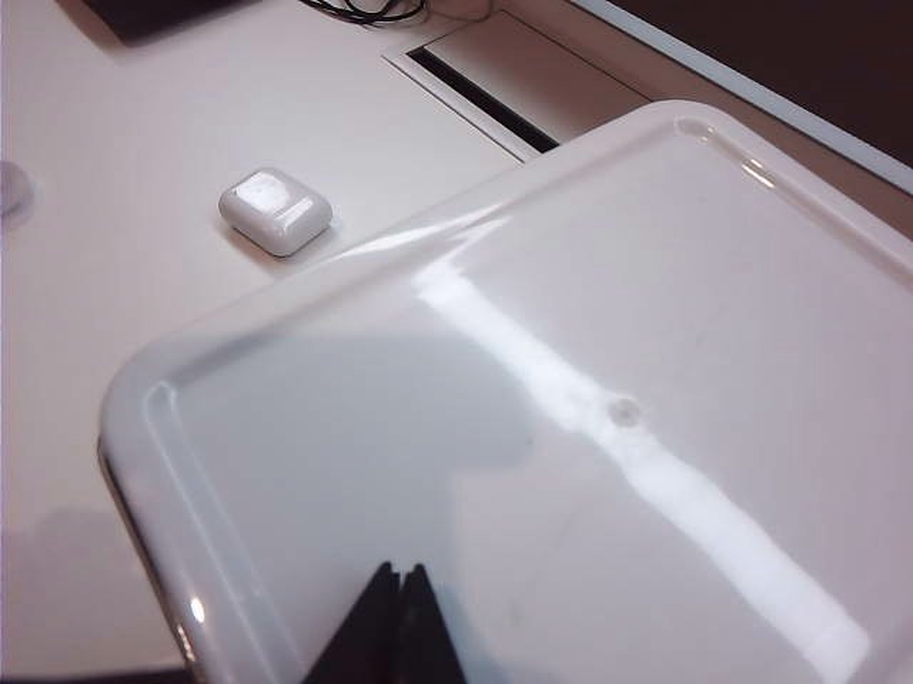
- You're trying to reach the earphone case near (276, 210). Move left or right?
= left
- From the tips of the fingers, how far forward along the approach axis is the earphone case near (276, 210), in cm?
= 26.8
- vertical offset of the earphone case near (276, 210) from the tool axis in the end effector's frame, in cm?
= down: 4.1
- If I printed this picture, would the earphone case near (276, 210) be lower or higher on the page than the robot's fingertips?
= higher
